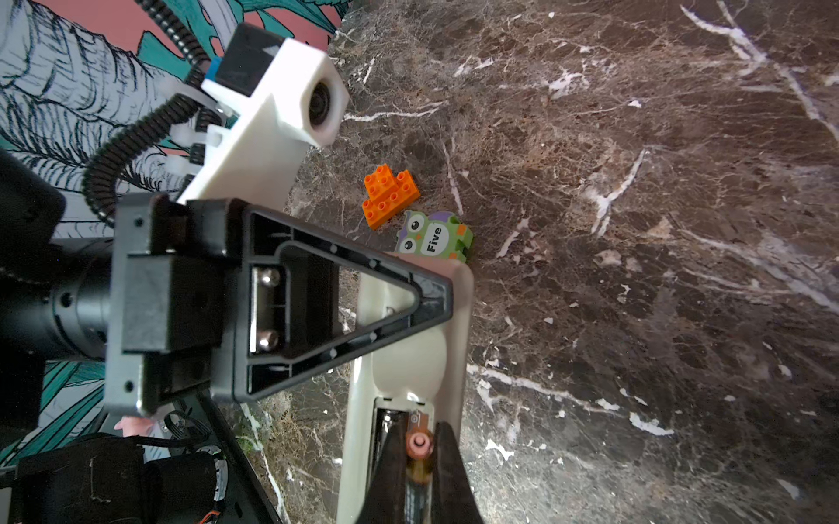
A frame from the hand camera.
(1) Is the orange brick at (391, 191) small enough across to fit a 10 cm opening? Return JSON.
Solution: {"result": true}
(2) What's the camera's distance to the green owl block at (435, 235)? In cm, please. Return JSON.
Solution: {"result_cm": 26.4}
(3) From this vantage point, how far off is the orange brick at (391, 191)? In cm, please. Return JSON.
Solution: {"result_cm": 31.0}
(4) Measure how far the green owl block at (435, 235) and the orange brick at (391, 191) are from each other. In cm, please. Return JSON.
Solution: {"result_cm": 8.0}
